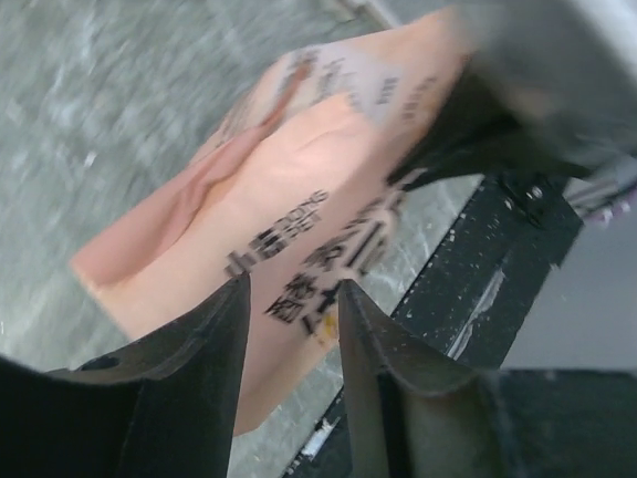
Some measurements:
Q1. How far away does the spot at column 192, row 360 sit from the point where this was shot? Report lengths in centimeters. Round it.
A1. About 8 centimeters

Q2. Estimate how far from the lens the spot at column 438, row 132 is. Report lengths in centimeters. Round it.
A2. About 18 centimeters

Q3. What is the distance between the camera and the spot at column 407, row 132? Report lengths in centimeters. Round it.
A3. About 23 centimeters

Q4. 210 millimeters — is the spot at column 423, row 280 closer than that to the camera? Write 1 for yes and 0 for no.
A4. 0

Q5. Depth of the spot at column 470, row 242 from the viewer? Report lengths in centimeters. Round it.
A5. About 41 centimeters

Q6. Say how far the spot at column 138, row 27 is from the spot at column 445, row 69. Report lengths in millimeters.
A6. About 237 millimeters

